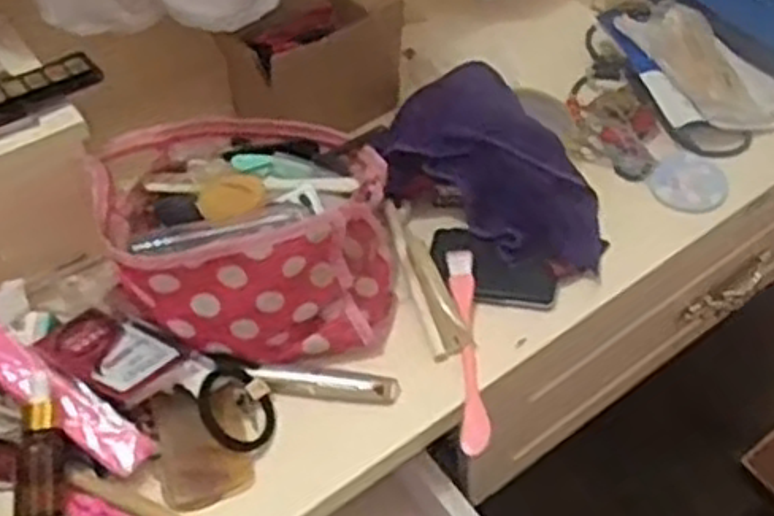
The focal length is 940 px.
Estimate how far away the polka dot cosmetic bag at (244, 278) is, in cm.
63.1
